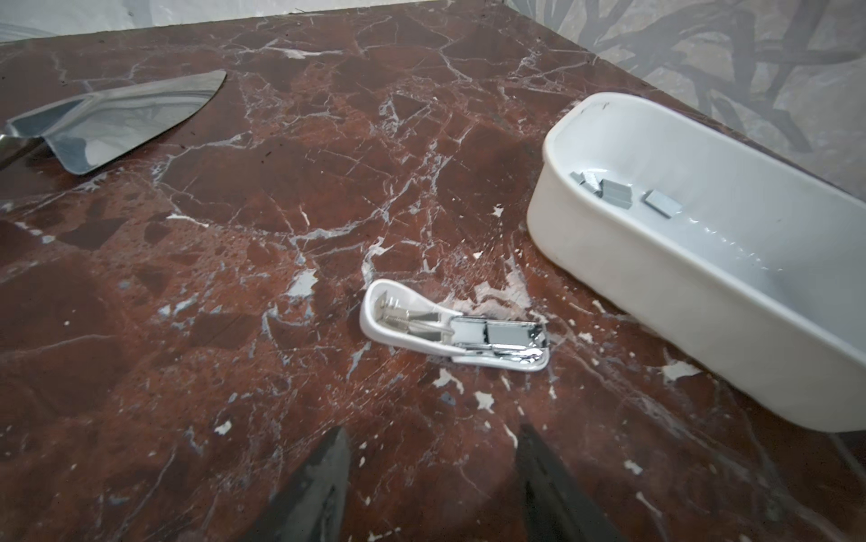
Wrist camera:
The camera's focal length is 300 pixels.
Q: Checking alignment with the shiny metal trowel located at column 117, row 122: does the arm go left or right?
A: Left, that's it.
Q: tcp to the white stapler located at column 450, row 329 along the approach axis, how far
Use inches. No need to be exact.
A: 3 in ahead.
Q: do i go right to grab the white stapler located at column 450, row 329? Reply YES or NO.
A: YES
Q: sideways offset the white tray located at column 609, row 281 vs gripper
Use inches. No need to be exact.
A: Estimate: 5 in right.
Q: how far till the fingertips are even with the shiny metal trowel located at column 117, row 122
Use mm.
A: The shiny metal trowel located at column 117, row 122 is 183 mm ahead.
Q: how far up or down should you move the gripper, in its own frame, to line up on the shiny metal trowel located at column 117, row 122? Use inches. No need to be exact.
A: For the arm to point straight at the shiny metal trowel located at column 117, row 122, its up/down shift in the gripper frame is 3 in up.
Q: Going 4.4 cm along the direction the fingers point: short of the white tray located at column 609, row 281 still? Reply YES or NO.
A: YES
